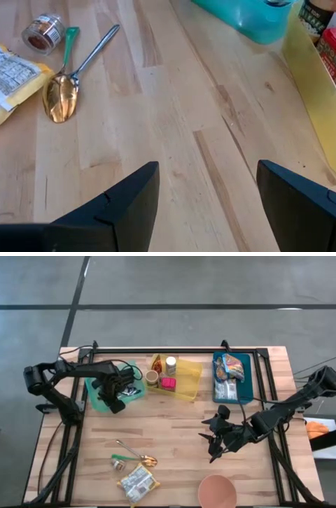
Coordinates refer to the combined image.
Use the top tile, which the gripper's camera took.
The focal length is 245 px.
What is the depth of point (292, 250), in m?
0.086
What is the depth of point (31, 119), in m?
0.299
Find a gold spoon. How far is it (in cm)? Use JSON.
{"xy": [62, 94], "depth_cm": 30.5}
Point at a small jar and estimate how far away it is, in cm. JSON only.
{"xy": [43, 31], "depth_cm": 34.3}
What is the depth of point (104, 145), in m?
0.281
